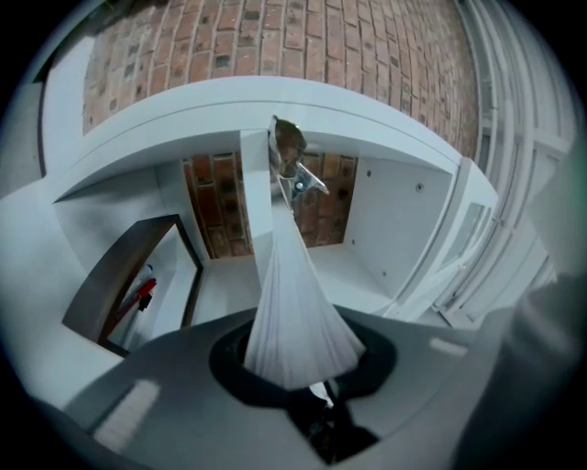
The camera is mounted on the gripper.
Q: Find the depth of the spot at (255,133). Give it in mm.
A: ~66 millimetres
Q: Relative to the camera, is the spot at (200,254) farther off than the spot at (376,142)? Answer yes or no.
A: yes
Q: The spot at (200,254) and the spot at (266,189): distance (mm)?
A: ~350 millimetres
Q: is the spot at (266,189) behind the spot at (372,204) depth-wise
Answer yes or no.
A: no
